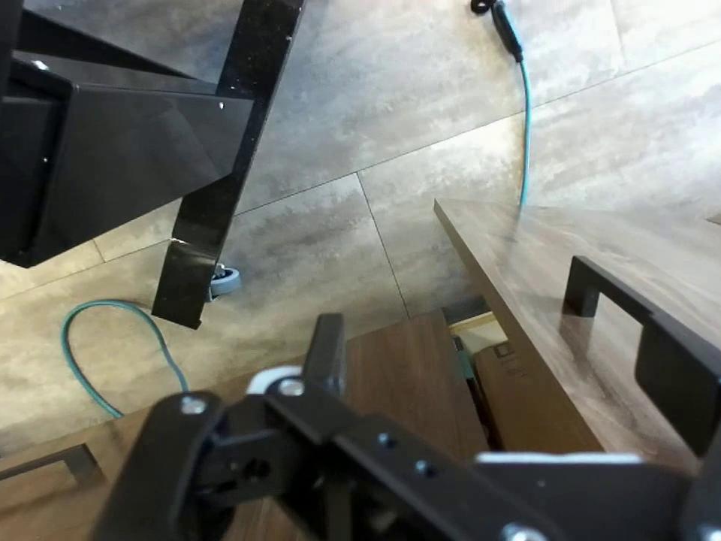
1. Pixel [366, 197] — depth? Answer in a sentence.
The camera is separated from pixel [366, 197] by 92.9 cm.
2. Between pixel [267, 440] and pixel [235, 180], what's closest to the camera? Answer in a sentence.
Checking pixel [267, 440] against pixel [235, 180], the one with less depth is pixel [267, 440].
3. 49 cm: is pixel [186, 293] farther than that from the camera?
Yep
4. What's the range from the camera to pixel [306, 187]? Answer in a sentence.
In this image, the depth of pixel [306, 187] is roughly 92.6 cm.
5. Compute the depth of pixel [552, 34] in camera coordinates. Answer in a sentence.
The estimated depth of pixel [552, 34] from the camera is 85.4 cm.
6. Let me know the depth of pixel [4, 472]. Answer in a sentence.
The depth of pixel [4, 472] is 81.6 cm.
